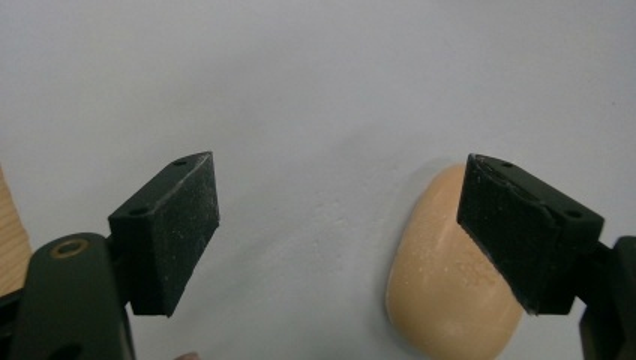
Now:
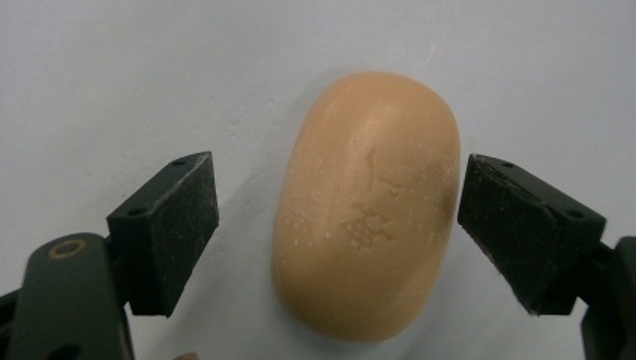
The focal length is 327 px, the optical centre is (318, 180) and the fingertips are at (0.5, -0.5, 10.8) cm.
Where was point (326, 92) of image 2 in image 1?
[445, 170]
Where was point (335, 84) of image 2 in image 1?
[452, 167]
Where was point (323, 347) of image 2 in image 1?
out of view
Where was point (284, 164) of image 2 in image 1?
[405, 211]
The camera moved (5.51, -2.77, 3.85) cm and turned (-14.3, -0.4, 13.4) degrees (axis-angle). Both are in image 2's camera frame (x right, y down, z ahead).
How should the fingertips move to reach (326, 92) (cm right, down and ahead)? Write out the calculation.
Same point in image 1: (445, 170)
Lens distortion: small
With the camera's turn undone = (445, 170) rotated by (14.3, 0.4, -13.4) degrees = (438, 55)
Parallax in x = 438 - 326 = 112 px
Pixels from centre = 438 - 318 = 120 px
Depth = (focal length * move right - pixels from centre * move ahead) / parallax = (327 * 5.51 - 120 * 3.85) / 112 = (1801.77 - 462) / 112 = 1339.77 / 112 = 12.0 cm
Right of the camera = (x - centre x) * depth / focal length = (326 - 318) * 12.0 / 327 = 0.3 cm
Down from the camera = (y - centre y) * depth / focal length = (92 - 180) * 12.0 / 327 = -3.2 cm
Offset = (right, down, depth) - fingertips = (0.3, -3.2, 12.0) - (0.5, -0.5, 10.8) = (-0.2, -2.7, 1.2) cm
Would closing now pinch that exact spot? no
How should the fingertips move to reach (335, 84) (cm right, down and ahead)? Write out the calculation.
Same point in image 1: (452, 167)
Lens distortion: small
With the camera's turn undone = (452, 167) rotated by (14.3, 0.4, -13.4) degrees = (445, 50)
Parallax in x = 445 - 335 = 110 px
Pixels from centre = 445 - 318 = 127 px
Depth = (focal length * move right - pixels from centre * move ahead) / parallax = (327 * 5.51 - 127 * 3.85) / 110 = (1801.77 - 488.95) / 110 = 1312.82 / 110 = 11.9 cm
Right of the camera = (x - centre x) * depth / focal length = (335 - 318) * 11.9 / 327 = 0.6 cm
Down from the camera = (y - centre y) * depth / focal length = (84 - 180) * 11.9 / 327 = -3.5 cm
Offset = (right, down, depth) - fingertips = (0.6, -3.5, 11.9) - (0.5, -0.5, 10.8) = (0.1, -3.0, 1.1) cm
Would closing now pinch that exact spot? no
